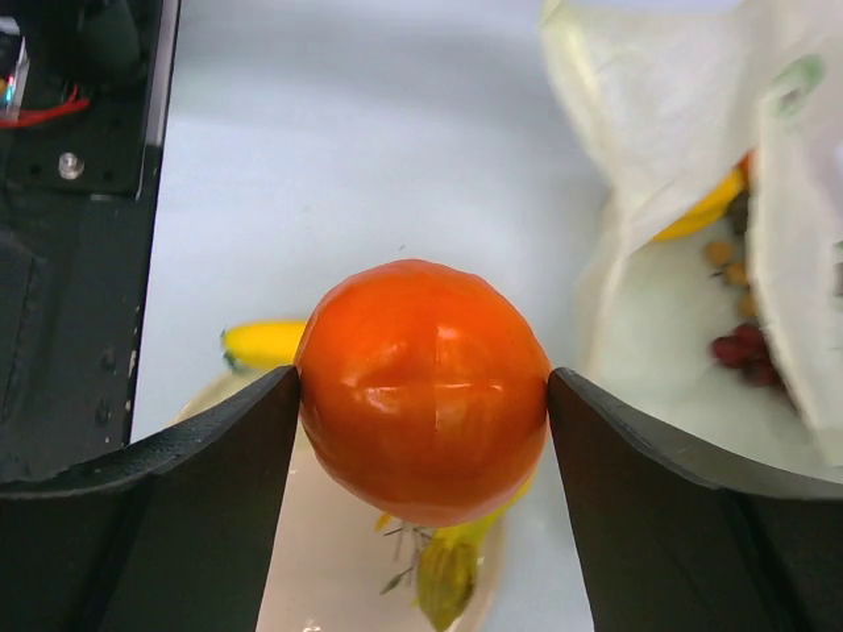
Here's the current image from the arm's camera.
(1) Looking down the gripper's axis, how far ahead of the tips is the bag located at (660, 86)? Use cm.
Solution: approximately 16.5 centimeters
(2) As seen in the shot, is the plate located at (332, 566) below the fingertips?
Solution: yes
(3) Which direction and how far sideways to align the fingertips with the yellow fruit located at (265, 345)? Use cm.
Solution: 8.1 centimeters left
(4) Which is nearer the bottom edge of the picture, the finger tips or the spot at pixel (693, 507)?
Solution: the spot at pixel (693, 507)
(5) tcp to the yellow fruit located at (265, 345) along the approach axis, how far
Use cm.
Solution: approximately 7.3 centimeters
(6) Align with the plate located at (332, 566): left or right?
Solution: left
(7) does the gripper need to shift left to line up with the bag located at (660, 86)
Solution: no
